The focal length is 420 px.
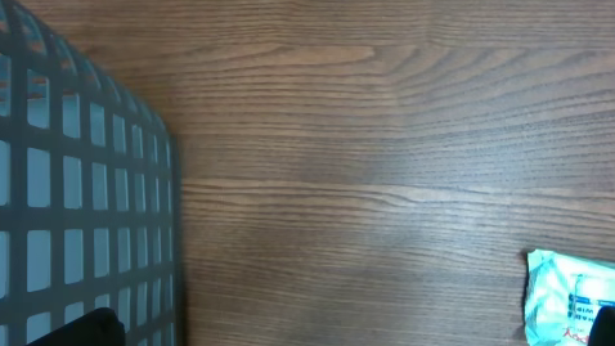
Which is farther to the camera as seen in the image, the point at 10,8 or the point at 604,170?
the point at 604,170

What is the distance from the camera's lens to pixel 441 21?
1.184 feet

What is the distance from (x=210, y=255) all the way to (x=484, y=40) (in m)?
0.304

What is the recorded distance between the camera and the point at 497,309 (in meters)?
0.325

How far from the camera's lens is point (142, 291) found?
0.915 ft

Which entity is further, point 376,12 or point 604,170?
point 376,12

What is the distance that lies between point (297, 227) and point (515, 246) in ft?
0.598

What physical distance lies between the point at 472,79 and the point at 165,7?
0.956ft

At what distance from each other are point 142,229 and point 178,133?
0.130 metres

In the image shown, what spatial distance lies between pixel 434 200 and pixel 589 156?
0.133 meters

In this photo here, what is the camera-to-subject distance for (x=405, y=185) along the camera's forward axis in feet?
1.147

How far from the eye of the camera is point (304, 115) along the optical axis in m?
0.373

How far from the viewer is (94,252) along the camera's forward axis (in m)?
0.232

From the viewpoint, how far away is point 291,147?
14.63 inches

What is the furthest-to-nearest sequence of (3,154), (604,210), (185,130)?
(185,130)
(604,210)
(3,154)

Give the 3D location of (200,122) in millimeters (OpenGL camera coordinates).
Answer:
(-96, 45, -390)

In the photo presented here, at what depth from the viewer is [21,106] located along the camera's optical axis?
0.190 meters

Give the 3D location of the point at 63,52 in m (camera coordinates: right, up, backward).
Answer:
(-0.127, 0.063, -0.231)

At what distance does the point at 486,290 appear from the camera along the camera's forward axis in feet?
1.076

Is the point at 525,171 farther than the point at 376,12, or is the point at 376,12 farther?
the point at 376,12

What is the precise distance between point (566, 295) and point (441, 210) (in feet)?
0.368

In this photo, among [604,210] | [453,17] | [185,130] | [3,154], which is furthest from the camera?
[185,130]

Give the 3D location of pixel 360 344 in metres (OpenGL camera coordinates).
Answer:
(0.045, -0.143, -0.342)
